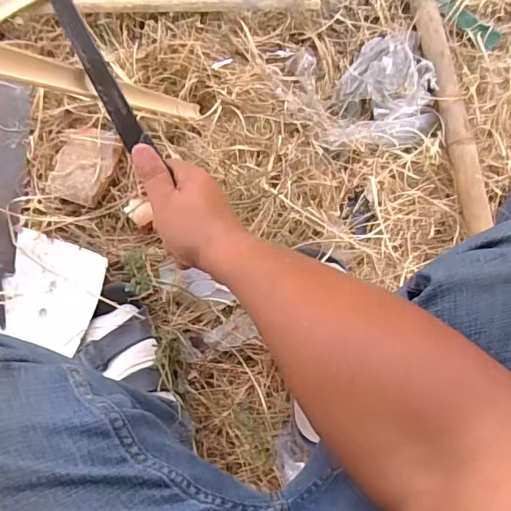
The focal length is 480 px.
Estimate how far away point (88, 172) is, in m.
0.610
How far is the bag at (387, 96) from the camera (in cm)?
65.5
